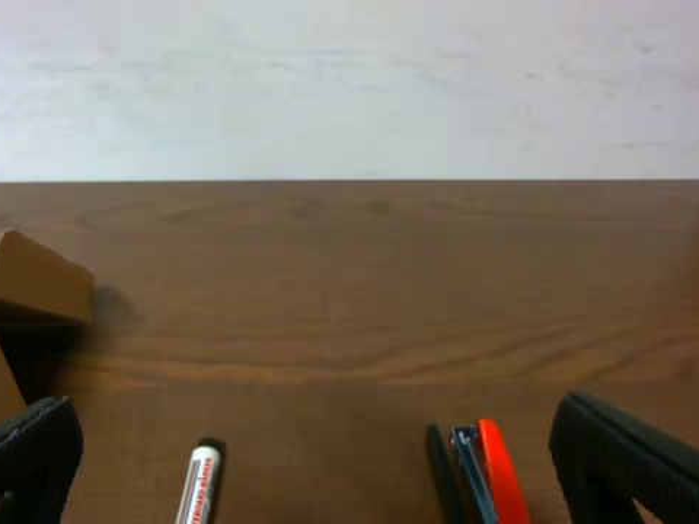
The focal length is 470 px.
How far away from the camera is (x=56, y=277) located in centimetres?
30.5

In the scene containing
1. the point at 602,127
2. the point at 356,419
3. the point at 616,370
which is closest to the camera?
the point at 356,419

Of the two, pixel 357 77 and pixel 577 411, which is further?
pixel 357 77

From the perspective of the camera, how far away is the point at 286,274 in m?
0.43

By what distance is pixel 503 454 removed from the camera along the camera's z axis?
0.26 m

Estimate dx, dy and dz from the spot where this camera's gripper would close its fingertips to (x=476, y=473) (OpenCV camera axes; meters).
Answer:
(0.077, 0.078, 0.164)

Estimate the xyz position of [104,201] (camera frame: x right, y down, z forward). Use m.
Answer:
(-0.289, -0.071, 0.530)

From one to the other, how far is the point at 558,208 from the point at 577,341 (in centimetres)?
24.3

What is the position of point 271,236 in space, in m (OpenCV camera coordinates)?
(-0.081, -0.026, 0.483)

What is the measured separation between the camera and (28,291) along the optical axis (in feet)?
0.89

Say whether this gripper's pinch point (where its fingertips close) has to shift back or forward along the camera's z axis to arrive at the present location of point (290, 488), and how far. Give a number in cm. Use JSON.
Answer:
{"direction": "forward", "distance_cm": 16.1}

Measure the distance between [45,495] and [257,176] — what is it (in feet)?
1.74

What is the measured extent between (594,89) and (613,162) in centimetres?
10.6

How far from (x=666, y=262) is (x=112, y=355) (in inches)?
19.85

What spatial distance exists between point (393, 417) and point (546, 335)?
0.15m

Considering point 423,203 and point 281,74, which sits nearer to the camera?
point 281,74

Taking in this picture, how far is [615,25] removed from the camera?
55.3 centimetres

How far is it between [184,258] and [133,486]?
0.766 ft

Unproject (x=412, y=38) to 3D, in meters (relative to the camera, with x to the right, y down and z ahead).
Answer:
(0.069, -0.247, 0.528)

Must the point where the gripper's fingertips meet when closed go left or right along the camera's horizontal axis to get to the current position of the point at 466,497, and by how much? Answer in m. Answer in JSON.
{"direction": "right", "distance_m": 0.071}

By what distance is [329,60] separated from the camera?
52.5cm

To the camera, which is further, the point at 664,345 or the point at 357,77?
the point at 357,77

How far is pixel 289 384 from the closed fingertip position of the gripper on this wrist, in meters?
0.23

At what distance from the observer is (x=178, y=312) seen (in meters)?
0.37

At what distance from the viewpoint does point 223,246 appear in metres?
0.46

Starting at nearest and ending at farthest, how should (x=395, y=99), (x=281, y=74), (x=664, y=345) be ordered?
1. (x=664, y=345)
2. (x=281, y=74)
3. (x=395, y=99)

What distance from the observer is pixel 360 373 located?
331 mm
